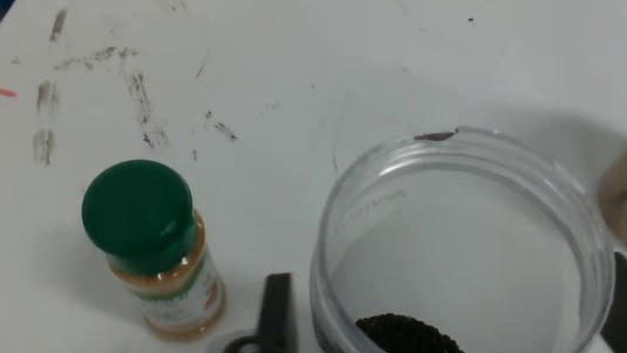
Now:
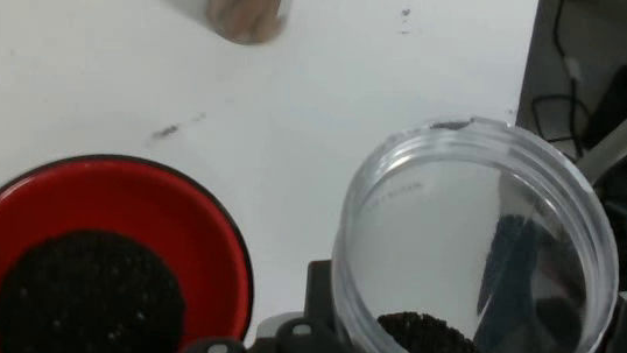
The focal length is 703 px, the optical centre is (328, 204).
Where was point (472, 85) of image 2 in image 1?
out of view
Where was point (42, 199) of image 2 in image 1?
out of view
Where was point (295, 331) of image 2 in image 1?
on the gripper
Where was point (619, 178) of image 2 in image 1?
out of view
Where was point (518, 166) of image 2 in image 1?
moved
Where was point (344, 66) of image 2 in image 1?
out of view
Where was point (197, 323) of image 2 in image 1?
out of view
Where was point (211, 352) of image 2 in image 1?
on the gripper
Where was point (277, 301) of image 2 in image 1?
out of view
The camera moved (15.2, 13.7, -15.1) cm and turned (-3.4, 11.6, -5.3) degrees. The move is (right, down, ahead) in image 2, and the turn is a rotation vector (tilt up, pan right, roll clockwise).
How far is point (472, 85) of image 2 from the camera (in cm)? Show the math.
In image 1: out of view, so can't triangulate
Estimated depth: about 54.9 cm
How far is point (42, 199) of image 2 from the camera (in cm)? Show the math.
In image 1: out of view, so can't triangulate
Estimated depth: about 38.7 cm
